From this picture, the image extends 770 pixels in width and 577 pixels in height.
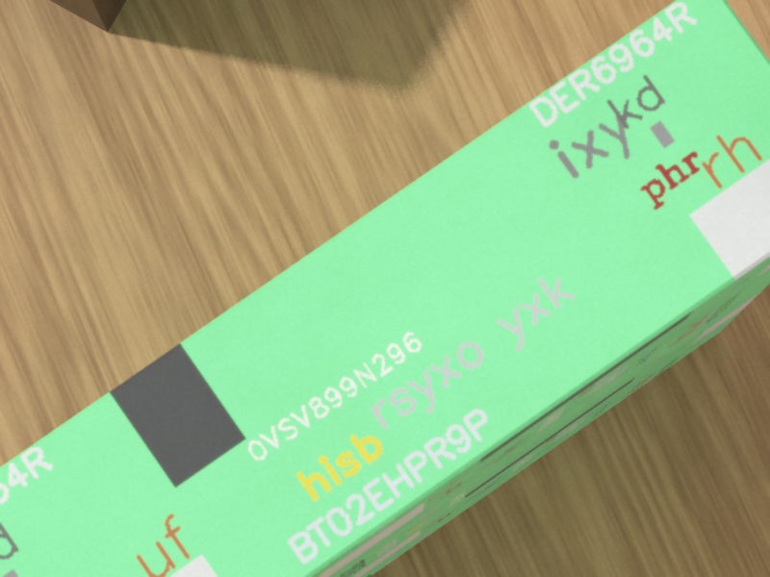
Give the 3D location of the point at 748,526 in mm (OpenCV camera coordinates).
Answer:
(105, 69, 899)

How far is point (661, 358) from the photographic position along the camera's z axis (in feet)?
2.549

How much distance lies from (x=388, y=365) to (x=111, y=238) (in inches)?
11.96

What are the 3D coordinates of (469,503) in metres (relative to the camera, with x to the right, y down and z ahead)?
(0.023, 0.060, 0.862)

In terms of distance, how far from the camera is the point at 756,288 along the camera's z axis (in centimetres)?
75.5

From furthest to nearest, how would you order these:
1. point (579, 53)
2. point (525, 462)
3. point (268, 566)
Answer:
point (579, 53) > point (525, 462) > point (268, 566)

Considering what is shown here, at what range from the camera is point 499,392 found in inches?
24.30

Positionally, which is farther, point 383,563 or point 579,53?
point 579,53

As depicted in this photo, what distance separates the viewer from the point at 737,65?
24.59 inches

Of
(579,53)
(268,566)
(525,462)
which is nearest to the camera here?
(268,566)

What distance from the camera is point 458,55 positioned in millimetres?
915

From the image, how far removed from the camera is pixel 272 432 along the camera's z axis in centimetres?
61.7

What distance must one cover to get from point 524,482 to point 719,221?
28.9 centimetres

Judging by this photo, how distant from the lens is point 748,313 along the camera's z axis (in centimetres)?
90.6

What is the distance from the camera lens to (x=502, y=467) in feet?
2.507

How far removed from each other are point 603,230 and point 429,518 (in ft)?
0.524

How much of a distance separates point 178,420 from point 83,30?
320 mm

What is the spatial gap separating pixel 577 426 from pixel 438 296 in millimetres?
243

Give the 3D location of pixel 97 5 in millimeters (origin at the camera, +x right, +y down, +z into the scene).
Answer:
(-81, -80, 881)

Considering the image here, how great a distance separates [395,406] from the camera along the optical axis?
24.30 inches

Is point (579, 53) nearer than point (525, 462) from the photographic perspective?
No

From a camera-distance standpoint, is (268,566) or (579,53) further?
(579,53)

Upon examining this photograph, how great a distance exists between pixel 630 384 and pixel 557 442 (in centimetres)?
6.9
